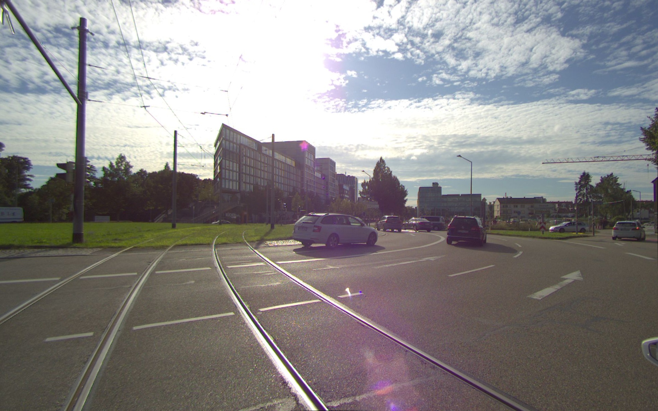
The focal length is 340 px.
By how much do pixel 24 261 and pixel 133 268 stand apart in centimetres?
326

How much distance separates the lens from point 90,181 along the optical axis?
62.8m

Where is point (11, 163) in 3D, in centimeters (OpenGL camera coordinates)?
(-7073, 949, -7446)

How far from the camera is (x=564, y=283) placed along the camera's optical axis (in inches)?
291

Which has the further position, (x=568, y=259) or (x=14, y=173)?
(x=14, y=173)

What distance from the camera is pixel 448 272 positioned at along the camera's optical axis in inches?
329

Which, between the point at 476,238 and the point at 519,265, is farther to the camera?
the point at 476,238

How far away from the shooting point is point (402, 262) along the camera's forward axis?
9.82 meters

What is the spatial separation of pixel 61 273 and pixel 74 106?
8.71 meters

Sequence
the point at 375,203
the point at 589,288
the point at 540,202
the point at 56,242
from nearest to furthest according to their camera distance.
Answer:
the point at 589,288, the point at 56,242, the point at 540,202, the point at 375,203

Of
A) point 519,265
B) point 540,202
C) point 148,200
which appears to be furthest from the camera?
point 148,200

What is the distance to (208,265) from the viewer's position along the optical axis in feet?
29.1

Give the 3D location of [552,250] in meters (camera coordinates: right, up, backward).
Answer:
(9.24, -1.71, -14.10)

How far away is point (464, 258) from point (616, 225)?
24800 mm

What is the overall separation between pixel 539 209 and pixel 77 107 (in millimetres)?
35116

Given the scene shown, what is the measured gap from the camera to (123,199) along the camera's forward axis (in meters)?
64.5

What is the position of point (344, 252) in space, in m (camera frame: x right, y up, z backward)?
(0.45, -1.50, -11.69)

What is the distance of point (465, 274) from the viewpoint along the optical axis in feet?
26.5

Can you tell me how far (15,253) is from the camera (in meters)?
10.3

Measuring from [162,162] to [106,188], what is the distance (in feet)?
39.1

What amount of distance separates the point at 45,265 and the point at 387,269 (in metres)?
8.51

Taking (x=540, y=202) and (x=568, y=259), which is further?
(x=540, y=202)

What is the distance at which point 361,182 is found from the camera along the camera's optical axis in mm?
76871
